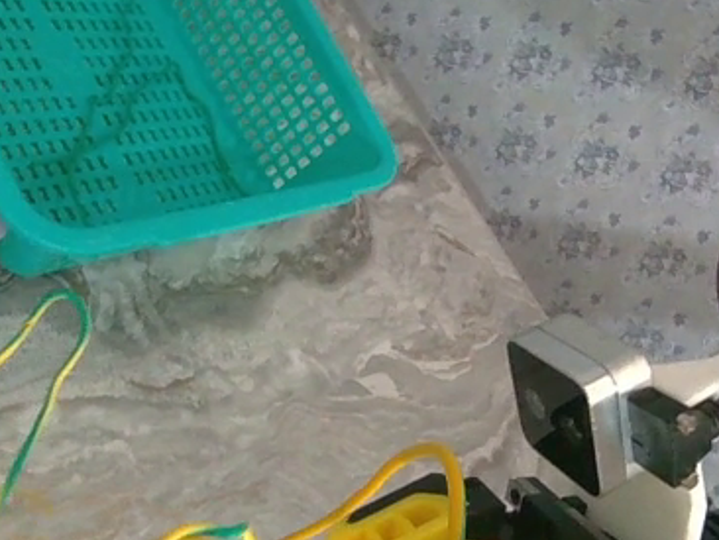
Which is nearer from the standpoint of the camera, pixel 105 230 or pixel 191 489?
pixel 105 230

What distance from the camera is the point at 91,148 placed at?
509 millimetres

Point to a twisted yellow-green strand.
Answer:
[18,419]

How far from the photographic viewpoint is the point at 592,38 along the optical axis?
2.280 feet

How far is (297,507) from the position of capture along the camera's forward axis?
476mm

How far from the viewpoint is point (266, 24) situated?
55.9cm

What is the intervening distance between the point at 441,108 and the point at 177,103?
1.093 feet

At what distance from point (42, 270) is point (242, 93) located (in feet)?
0.69

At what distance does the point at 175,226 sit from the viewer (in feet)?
1.28

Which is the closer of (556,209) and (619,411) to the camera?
(619,411)

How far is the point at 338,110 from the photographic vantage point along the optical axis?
0.54 m

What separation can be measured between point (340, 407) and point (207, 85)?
25.9 centimetres

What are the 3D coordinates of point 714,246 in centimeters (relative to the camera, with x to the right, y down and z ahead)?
(32.4, -2.2, 67.5)

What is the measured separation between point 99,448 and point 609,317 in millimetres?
522

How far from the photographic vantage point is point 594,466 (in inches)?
8.12

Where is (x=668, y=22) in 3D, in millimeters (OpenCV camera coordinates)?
(267, -214, 648)

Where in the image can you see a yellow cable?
[391,468]

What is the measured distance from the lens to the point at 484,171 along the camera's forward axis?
808 millimetres

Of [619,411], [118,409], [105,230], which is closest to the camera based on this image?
[619,411]
